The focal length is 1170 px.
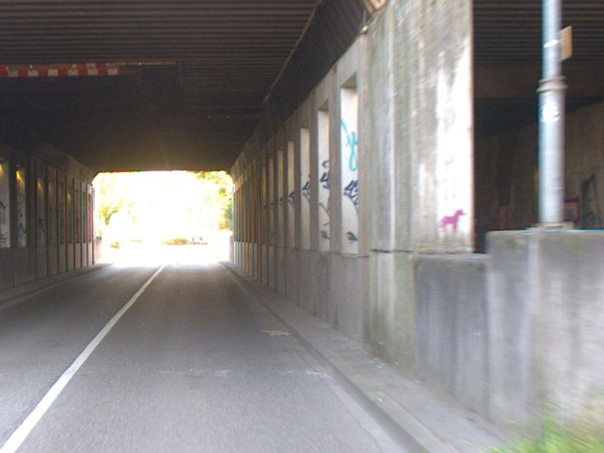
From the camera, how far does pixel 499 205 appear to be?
32.9m

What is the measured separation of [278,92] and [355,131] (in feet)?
34.5

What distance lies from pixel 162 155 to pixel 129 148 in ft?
17.2

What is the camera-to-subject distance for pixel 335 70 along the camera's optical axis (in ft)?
59.5

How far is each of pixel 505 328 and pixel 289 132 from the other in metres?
17.9

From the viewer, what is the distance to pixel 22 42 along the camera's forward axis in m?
20.4

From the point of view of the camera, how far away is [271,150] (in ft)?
105

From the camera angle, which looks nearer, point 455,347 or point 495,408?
point 495,408

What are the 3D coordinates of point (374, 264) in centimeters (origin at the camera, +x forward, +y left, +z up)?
(1423, -87, -44)

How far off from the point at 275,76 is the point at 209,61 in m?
2.56

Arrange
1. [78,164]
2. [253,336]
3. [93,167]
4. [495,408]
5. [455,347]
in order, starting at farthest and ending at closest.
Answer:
[93,167] > [78,164] > [253,336] > [455,347] > [495,408]

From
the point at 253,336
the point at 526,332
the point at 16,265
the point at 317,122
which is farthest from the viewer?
the point at 16,265

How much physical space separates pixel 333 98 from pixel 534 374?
35.9ft

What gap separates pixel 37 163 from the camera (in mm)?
37738

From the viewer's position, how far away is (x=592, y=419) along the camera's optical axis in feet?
24.8

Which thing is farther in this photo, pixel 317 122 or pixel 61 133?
pixel 61 133

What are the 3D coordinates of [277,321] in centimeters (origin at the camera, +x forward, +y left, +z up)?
(2084, 45, -162)

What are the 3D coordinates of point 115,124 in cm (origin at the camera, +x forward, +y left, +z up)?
(3393, 546, 286)

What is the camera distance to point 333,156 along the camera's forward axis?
18.2 meters

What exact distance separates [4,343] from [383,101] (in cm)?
685

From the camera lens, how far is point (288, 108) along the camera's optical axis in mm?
27374

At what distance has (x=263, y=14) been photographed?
1876 cm
